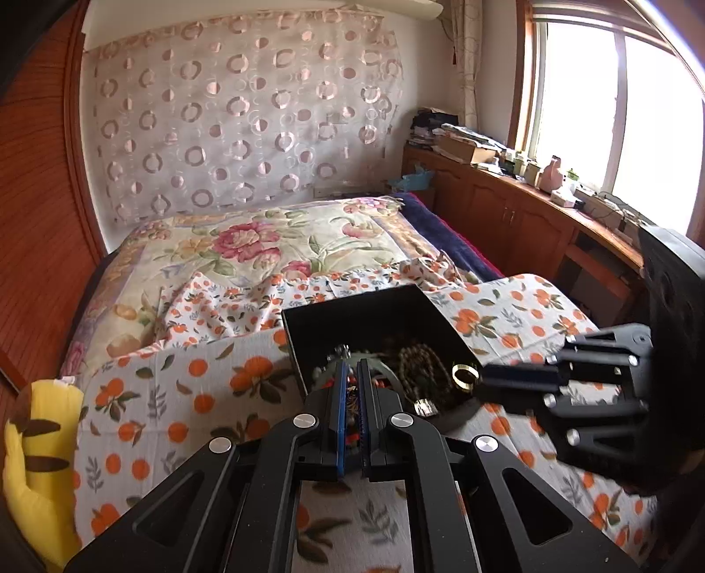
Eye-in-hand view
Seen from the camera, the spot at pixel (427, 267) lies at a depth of 78.6 centimeters.
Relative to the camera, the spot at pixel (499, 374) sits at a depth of 14.1 centimeters.
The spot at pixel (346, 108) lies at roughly 159.4 centimeters from the camera.
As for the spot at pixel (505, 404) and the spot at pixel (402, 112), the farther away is the spot at pixel (402, 112).
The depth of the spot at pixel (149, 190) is 140.2 centimeters.
